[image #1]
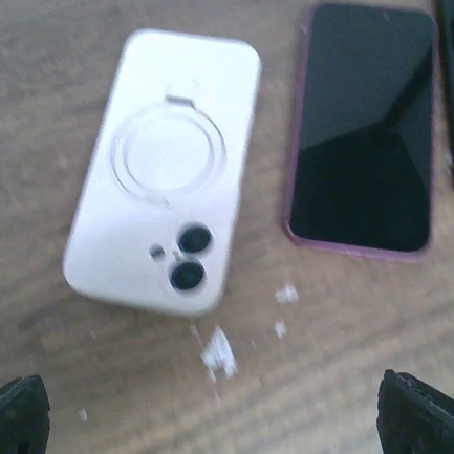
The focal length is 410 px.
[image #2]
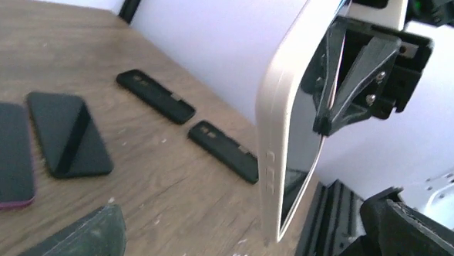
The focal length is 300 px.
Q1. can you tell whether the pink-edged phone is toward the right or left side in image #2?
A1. left

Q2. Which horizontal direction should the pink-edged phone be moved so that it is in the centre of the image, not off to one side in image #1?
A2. left

